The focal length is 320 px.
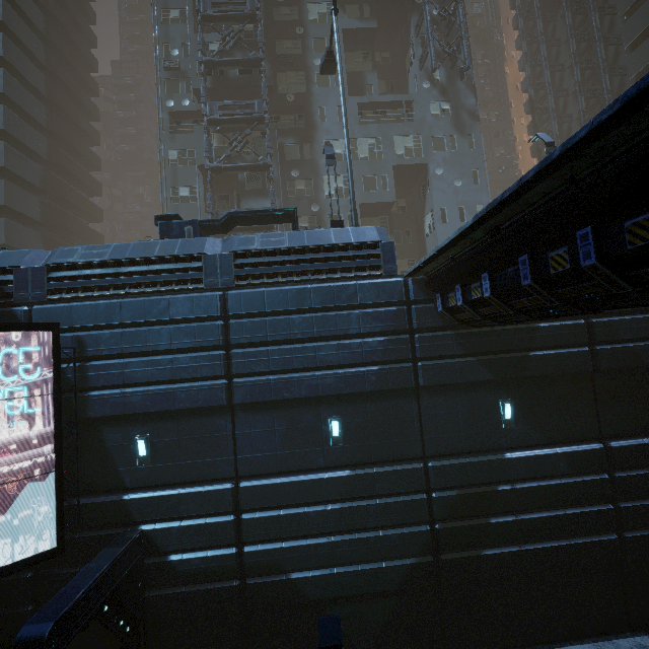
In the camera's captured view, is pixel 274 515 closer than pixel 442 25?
Yes

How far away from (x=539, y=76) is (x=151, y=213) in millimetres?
58992

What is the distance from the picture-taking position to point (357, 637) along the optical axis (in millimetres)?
9945

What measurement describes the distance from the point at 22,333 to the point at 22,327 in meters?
1.26

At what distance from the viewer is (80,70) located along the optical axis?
3469 cm

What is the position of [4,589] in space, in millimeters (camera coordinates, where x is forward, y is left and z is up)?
(9406, 9274, -7687)

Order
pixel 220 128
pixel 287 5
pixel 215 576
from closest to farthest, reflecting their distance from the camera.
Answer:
1. pixel 215 576
2. pixel 220 128
3. pixel 287 5

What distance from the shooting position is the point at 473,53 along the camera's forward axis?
5478cm

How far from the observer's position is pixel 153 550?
9.68 m

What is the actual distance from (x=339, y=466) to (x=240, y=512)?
11.0 feet

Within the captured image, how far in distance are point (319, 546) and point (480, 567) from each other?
16.5 ft

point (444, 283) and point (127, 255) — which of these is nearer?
point (444, 283)

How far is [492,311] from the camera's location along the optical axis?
7.95m

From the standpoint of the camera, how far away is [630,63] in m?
29.1

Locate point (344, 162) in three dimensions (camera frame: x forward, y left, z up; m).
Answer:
(25.92, -1.58, 12.92)

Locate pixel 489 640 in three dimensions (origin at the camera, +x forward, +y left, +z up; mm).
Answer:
(10109, -5134, -9841)

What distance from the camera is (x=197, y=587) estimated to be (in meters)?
9.68

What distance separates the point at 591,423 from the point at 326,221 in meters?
20.5

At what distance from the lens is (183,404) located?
10.1m

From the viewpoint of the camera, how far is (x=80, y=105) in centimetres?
3503

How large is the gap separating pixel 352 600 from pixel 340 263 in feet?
35.0

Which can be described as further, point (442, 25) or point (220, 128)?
point (442, 25)

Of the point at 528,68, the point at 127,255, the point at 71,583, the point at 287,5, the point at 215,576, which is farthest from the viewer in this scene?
the point at 528,68
